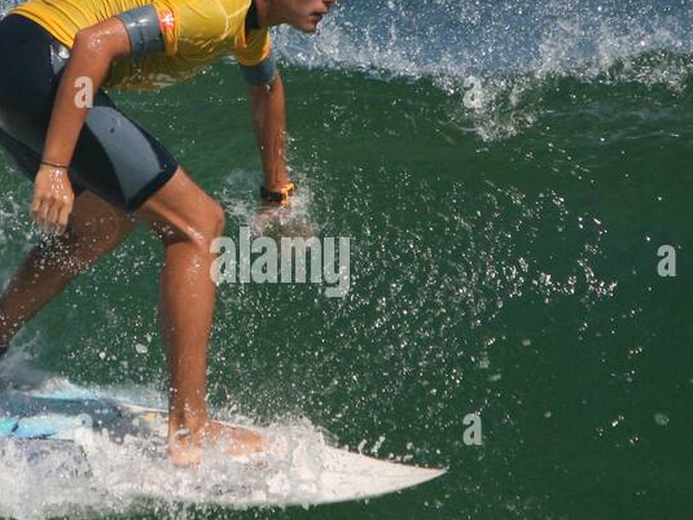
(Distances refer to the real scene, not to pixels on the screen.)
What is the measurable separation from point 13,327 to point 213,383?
831mm

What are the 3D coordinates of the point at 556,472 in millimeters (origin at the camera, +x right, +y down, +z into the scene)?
(734, 744, 11880)

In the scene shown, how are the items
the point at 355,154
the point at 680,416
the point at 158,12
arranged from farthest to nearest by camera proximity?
the point at 355,154 → the point at 680,416 → the point at 158,12

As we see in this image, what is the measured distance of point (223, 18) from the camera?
406 inches

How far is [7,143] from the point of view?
11.0m

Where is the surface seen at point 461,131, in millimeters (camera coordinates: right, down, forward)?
(531, -591, 15660)

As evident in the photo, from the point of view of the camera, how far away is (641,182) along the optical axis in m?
14.8

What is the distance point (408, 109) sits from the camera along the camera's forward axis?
16.1m

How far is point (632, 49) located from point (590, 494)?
5.74 metres

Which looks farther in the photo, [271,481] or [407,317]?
[407,317]

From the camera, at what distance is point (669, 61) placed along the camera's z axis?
54.7 ft

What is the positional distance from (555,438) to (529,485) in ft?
1.62

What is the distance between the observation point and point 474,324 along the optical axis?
1317 centimetres

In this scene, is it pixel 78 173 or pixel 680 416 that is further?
pixel 680 416

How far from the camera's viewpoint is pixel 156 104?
16596 mm

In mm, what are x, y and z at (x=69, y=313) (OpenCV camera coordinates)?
(-1099, 210, 13433)

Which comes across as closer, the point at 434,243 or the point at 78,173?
the point at 78,173

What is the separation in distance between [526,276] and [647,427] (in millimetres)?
1510

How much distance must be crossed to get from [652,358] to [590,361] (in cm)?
24

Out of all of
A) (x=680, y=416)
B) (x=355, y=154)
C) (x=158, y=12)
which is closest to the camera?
(x=158, y=12)

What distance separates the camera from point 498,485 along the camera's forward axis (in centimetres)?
1174

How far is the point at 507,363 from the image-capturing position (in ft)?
42.1

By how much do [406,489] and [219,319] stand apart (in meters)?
1.89
